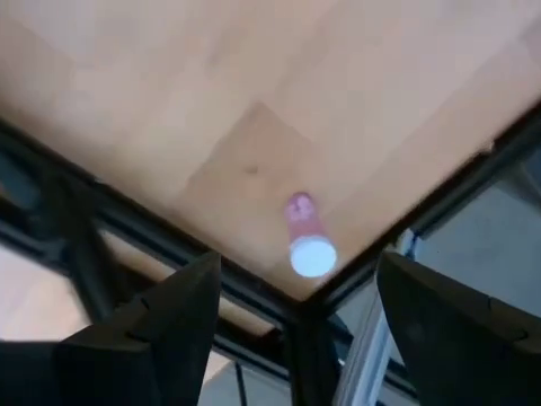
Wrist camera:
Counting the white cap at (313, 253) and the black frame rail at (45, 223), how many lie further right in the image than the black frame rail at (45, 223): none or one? One.
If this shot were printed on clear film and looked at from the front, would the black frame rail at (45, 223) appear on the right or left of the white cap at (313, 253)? Left.
